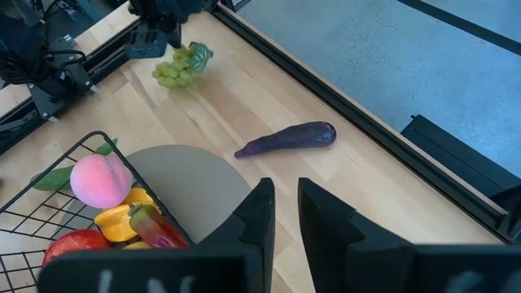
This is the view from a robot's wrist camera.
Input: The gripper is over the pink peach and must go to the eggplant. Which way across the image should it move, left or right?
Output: right
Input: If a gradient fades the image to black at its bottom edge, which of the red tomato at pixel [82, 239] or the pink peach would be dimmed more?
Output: the red tomato
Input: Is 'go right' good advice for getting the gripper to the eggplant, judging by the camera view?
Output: yes
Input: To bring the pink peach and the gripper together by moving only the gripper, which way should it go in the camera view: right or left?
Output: left
